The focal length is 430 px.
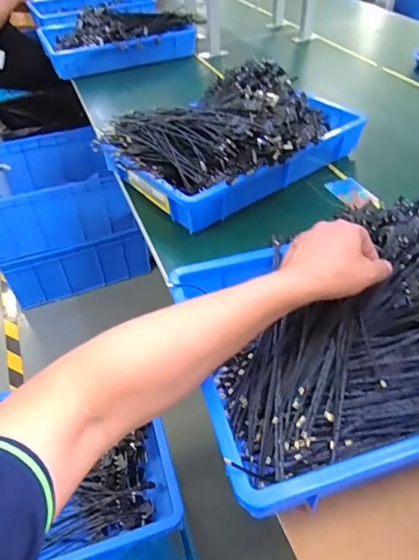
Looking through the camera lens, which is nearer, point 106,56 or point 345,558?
point 345,558

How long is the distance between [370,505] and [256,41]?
141.5 cm

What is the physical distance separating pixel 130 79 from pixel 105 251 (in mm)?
619

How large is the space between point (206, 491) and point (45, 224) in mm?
1013

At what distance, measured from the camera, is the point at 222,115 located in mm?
711

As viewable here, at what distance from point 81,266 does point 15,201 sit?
0.353m

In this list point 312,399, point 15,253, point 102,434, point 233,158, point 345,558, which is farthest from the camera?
point 15,253

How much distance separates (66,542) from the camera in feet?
2.023

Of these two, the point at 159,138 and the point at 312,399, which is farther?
the point at 159,138

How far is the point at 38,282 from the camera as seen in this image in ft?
5.393

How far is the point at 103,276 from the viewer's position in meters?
1.714

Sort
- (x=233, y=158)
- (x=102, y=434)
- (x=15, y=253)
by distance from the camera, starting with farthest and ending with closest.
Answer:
(x=15, y=253) → (x=233, y=158) → (x=102, y=434)

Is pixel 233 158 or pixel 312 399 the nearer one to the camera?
pixel 312 399

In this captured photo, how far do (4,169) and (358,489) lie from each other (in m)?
1.683

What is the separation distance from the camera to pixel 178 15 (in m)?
1.401

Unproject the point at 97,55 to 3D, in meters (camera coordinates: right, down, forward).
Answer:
(-0.324, -0.647, 1.244)

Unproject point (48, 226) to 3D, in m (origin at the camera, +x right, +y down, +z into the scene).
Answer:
(-0.566, -0.188, 1.514)

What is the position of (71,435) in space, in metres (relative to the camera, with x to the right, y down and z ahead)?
(-0.095, 0.107, 0.297)

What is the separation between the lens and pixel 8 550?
0.224 metres

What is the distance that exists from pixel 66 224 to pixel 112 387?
1.319m

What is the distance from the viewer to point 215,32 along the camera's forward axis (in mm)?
1337

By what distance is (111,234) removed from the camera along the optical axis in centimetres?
159.5

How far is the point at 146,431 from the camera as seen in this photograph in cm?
71.0
